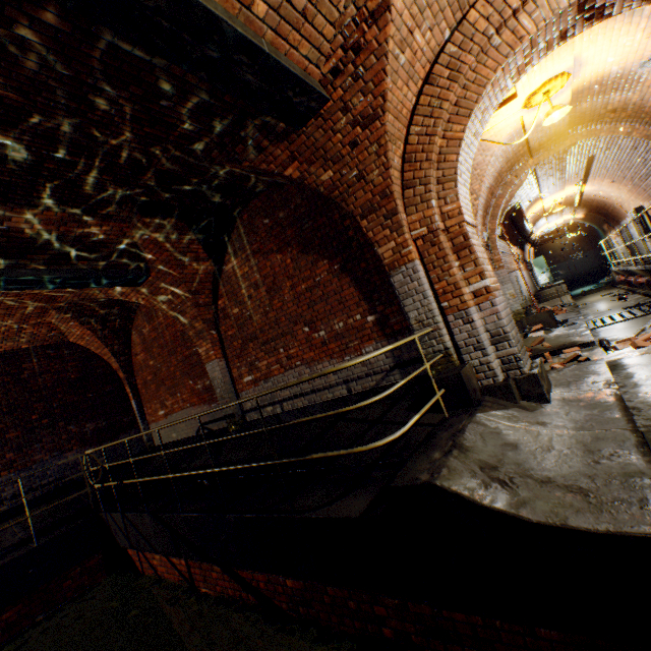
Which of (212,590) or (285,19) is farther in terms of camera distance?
(212,590)

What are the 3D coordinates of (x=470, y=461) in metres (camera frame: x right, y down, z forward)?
(1.22, 1.14, 2.73)

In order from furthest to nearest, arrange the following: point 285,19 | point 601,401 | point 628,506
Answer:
point 601,401, point 285,19, point 628,506

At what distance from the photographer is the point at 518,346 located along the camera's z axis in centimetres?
423

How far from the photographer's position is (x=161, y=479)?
7.44 metres

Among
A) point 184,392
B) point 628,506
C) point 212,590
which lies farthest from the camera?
point 184,392

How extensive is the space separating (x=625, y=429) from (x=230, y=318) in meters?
6.52

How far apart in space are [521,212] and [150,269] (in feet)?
41.6

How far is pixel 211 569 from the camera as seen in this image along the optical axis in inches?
185

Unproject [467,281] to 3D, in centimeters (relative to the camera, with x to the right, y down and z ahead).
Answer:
(189, -59, 434)

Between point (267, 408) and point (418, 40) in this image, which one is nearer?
point (418, 40)

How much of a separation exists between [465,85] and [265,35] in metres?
2.49

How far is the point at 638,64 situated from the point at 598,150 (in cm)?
483

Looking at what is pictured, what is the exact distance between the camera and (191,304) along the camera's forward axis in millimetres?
7176

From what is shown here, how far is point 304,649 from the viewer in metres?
3.71

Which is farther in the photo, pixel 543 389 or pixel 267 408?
pixel 267 408

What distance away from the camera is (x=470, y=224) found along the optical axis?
14.8ft

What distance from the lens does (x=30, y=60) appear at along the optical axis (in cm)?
274

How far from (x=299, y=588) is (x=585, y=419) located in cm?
354

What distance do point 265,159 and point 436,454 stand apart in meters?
4.27

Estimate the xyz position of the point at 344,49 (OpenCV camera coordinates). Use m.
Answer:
(0.20, -2.96, 3.49)

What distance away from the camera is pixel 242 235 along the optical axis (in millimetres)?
6629

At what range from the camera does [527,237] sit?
14570mm
